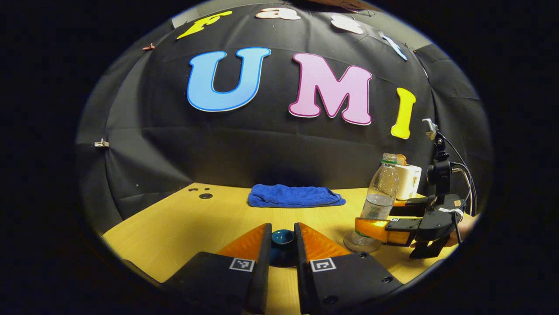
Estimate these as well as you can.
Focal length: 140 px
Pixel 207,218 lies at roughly 323 mm from the camera.
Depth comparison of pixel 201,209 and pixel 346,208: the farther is pixel 346,208.
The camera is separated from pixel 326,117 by 490 mm.
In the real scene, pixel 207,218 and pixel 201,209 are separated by 60 mm, point to point.
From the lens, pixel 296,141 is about 520 mm away.
